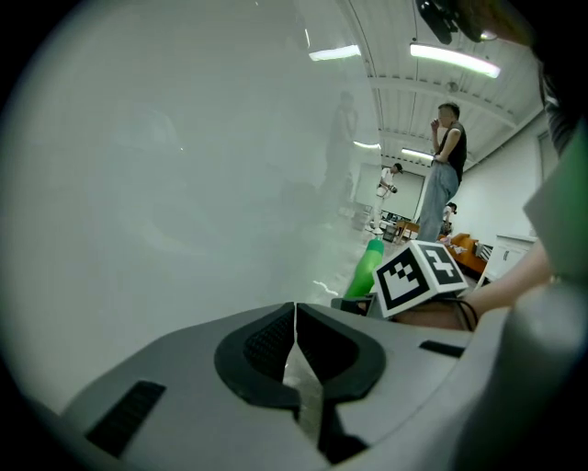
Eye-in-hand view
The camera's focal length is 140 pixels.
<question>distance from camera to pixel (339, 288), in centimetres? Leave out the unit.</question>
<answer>50.9</answer>
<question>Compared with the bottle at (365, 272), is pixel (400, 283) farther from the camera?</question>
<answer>no</answer>
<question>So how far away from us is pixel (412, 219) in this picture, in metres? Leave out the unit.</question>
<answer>4.736</answer>
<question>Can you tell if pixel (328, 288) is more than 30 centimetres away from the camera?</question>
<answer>yes</answer>
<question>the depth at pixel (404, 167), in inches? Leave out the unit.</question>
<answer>176.3</answer>
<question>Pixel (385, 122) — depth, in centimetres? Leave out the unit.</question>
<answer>274.9</answer>
